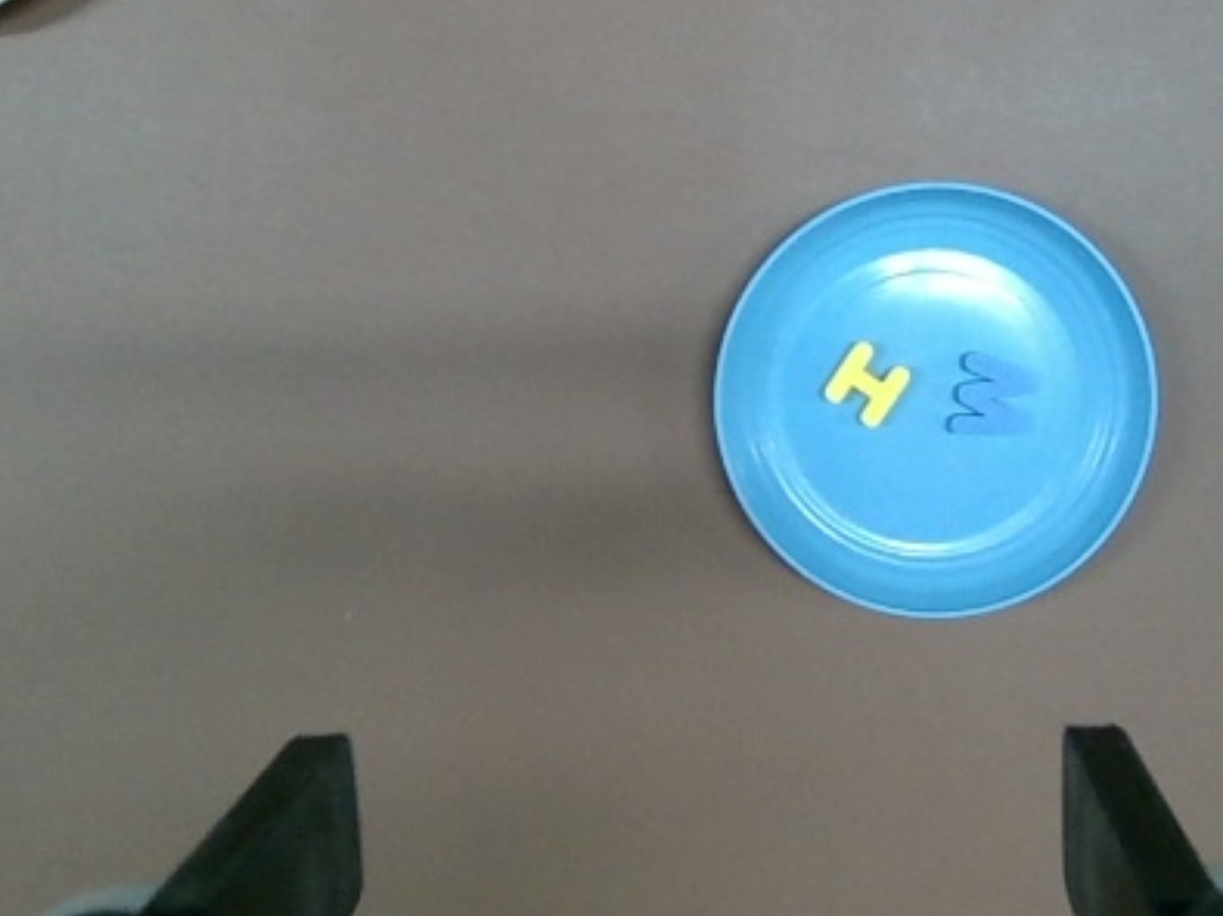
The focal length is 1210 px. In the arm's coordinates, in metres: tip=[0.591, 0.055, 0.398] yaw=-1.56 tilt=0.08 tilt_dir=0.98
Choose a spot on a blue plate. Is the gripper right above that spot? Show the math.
Blue plate: pixel (932, 367)
Going straight down, the gripper lands at: (820, 380)
Gap right in the picture: about 0.051 m
Gap up in the picture: about 0.005 m
Picture right, in the arm's axes = (cos(yaw), sin(yaw)) = (cos(-1.56), sin(-1.56)) = (0.011, -1.000)
Picture up, in the arm's axes = (-sin(yaw), cos(yaw)) = (1.000, 0.011)
Move = gap right * picture right + gap up * picture up = 0.051 * (0.011, -1.000) + 0.005 * (1.000, 0.011) = (0.006, -0.051) m
Target = tip + move = (0.591, 0.055) + (0.006, -0.051) = (0.597, 0.004) m
Length of the move = sqrt(0.006^2 + (-0.051)^2) = 0.051 m
Lined up (within 0.02 m)? 0.051 >= 0.02, so no
